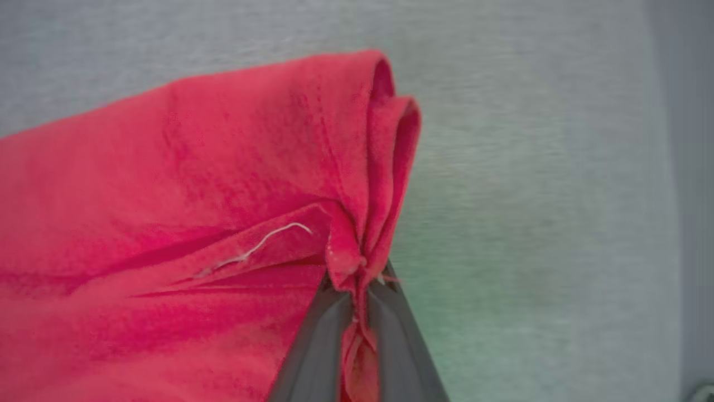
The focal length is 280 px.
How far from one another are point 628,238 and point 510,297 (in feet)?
0.253

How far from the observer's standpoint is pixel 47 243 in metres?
0.116

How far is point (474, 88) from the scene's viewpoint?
150mm

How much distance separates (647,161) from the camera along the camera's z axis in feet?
0.488

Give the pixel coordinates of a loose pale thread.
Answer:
(262, 243)

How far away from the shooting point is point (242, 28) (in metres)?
0.148

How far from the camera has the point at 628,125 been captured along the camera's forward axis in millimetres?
151

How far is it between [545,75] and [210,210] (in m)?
0.191

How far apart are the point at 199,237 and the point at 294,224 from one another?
5.0 cm

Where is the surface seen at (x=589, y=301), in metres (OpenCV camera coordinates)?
(0.126, 0.054, 0.143)

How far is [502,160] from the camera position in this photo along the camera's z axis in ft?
0.482

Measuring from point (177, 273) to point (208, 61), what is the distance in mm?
110

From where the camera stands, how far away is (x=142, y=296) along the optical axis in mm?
125

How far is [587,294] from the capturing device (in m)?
0.144

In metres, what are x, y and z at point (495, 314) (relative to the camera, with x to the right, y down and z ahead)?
(0.072, 0.059, 0.141)
